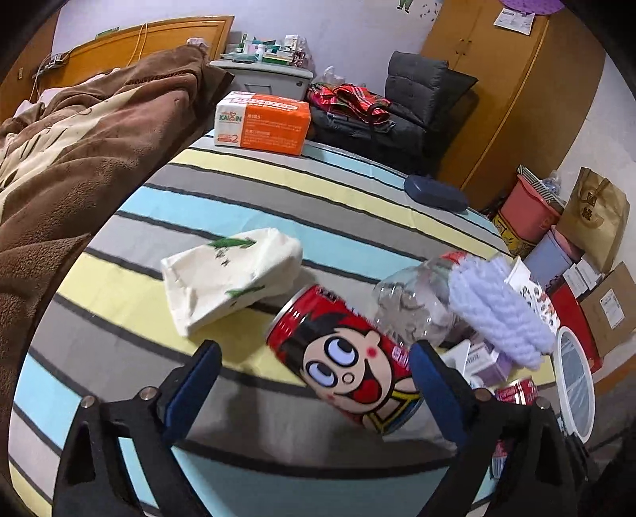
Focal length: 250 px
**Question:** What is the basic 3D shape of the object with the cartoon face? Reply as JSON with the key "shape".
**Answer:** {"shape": "cylinder"}

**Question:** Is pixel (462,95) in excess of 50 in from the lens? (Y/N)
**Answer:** N.

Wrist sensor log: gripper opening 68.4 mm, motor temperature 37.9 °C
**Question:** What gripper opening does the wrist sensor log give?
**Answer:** 68.4 mm

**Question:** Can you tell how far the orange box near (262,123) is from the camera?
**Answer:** The depth is 10.7 in.

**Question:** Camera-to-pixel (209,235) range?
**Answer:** Its depth is about 7.5 in.

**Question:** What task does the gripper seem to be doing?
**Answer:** It seems to be picking up or putting down a can with a cartoon face on it.

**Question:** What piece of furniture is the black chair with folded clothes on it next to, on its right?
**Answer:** A tall wooden cabinet

